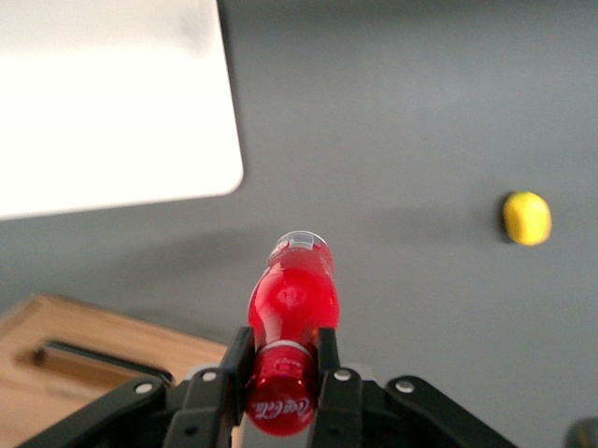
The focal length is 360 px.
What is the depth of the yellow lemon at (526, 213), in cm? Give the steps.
Actual size ≈ 7.7 cm
Edge pixels: (526, 191), (526, 245)
Size in the image = 245 - 191 = 54 px
Depth = focal length * actual size / size in the image = 360 * 7.7 / 54 = 51.3 cm
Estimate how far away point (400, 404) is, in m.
0.097
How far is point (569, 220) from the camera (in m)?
0.549
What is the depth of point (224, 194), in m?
0.505
